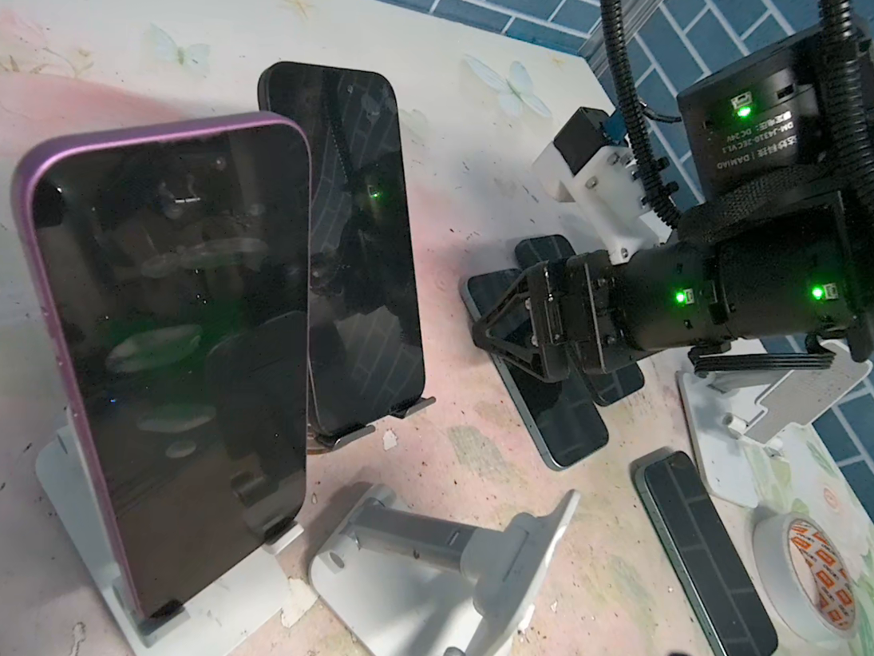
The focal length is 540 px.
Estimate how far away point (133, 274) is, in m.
0.122
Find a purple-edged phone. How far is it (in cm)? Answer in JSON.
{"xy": [161, 216], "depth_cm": 12.1}
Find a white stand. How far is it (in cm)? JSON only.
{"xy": [417, 596], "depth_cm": 28.4}
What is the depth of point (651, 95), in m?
0.753
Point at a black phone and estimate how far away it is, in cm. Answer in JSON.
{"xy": [342, 103], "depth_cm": 23.4}
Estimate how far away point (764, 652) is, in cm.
39.8
